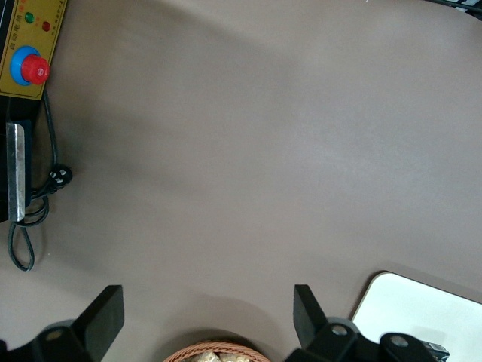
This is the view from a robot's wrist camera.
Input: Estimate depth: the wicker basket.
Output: approximately 0.531 m
